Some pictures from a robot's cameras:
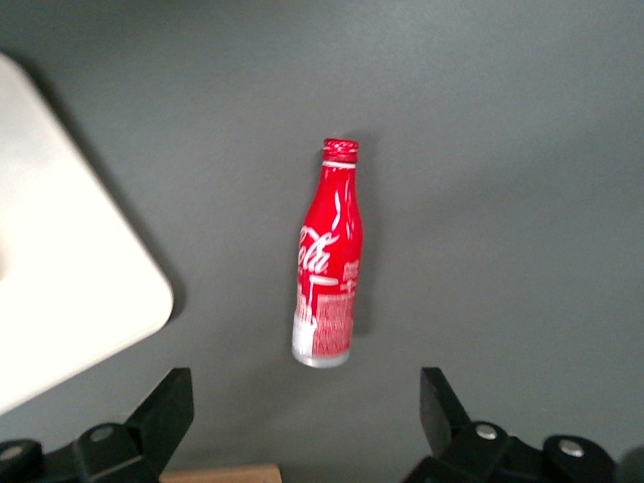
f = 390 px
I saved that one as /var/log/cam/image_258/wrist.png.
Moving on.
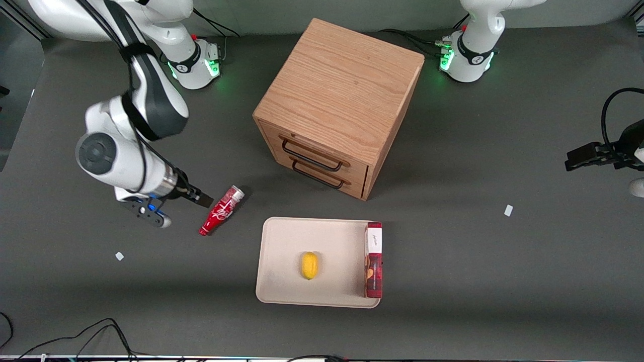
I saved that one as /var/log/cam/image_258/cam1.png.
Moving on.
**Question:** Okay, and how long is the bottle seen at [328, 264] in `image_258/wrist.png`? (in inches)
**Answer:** 7.2 inches

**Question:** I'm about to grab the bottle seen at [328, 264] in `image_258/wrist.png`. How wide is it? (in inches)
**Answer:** 1.9 inches

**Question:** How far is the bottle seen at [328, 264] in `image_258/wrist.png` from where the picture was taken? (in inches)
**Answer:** 11.5 inches

